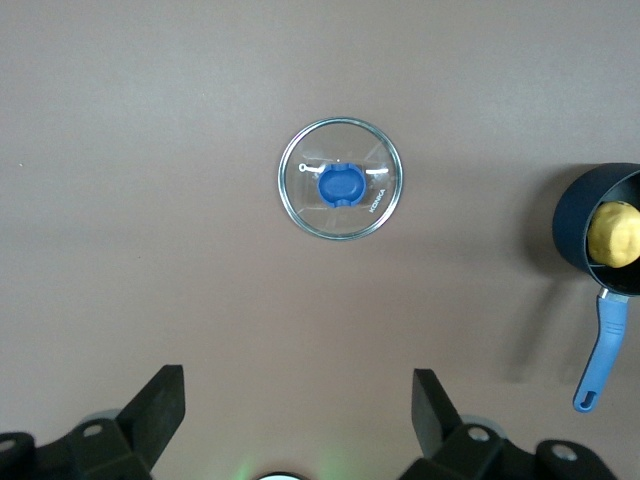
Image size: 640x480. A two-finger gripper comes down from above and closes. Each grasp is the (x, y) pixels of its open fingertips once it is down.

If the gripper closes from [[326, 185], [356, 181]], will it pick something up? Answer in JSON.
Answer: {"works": false, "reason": "too_narrow"}

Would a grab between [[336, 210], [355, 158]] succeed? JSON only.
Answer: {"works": true}

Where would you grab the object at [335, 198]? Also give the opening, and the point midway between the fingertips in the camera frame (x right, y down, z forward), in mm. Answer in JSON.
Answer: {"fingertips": [[311, 188], [371, 178]], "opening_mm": 82, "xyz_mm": [24, -81, 518]}

